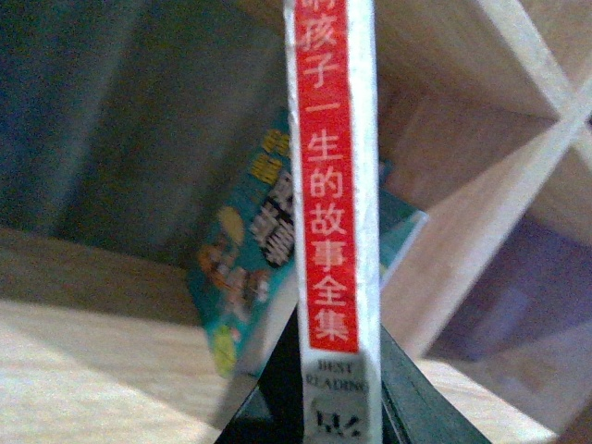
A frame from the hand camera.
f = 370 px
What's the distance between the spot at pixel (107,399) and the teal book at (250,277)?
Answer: About 15.2 cm
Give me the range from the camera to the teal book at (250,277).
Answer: About 36.0 cm
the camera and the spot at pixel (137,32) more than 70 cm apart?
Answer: No
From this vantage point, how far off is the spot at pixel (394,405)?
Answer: About 6.4 cm
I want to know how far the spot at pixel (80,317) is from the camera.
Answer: About 33.2 cm
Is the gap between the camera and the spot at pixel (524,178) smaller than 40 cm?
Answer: Yes
